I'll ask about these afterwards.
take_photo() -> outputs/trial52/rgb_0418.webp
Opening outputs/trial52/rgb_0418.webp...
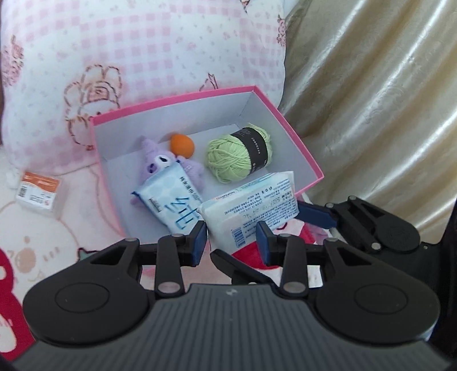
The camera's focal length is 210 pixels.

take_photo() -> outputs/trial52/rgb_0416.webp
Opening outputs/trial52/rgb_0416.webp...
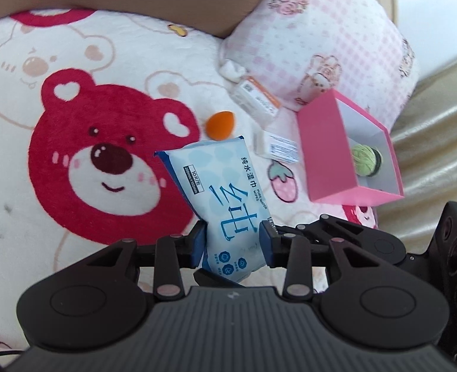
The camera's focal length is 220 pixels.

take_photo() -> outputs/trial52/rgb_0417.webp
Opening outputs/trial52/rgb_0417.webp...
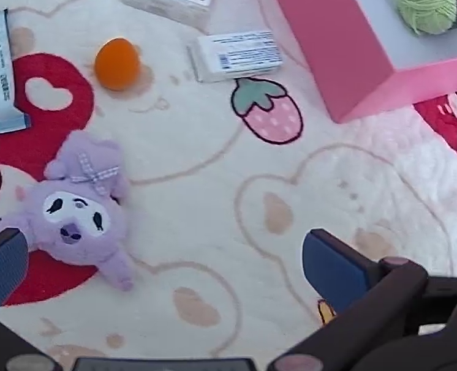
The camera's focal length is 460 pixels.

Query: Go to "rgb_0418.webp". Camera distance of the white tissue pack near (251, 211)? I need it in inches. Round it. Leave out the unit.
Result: 6
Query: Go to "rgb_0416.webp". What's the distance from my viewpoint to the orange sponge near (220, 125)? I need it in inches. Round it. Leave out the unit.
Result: 12
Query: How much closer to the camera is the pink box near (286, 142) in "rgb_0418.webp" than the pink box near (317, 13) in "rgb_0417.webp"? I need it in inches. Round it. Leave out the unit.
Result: 3
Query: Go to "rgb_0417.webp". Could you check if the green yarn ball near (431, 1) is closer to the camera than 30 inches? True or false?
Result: True.
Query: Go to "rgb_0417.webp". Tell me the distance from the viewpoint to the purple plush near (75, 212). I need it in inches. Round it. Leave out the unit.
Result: 12
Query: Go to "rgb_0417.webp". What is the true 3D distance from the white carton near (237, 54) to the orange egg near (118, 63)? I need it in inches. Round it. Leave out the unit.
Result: 5
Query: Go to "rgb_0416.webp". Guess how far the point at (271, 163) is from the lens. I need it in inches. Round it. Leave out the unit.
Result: 15
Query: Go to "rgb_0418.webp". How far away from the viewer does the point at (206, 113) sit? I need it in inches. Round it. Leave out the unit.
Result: 14
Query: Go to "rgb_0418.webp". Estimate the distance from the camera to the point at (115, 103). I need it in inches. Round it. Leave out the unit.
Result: 11
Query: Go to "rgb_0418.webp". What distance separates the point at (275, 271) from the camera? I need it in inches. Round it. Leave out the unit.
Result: 13
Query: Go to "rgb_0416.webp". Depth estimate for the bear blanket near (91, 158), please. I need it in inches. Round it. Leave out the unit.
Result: 9
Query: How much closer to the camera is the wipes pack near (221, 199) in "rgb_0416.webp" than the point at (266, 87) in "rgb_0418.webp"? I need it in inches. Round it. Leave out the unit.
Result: 11
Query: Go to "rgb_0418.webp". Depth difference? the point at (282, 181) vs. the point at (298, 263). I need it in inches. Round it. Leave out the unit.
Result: 4
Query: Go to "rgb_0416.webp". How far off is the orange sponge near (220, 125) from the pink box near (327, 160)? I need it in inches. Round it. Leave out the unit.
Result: 8
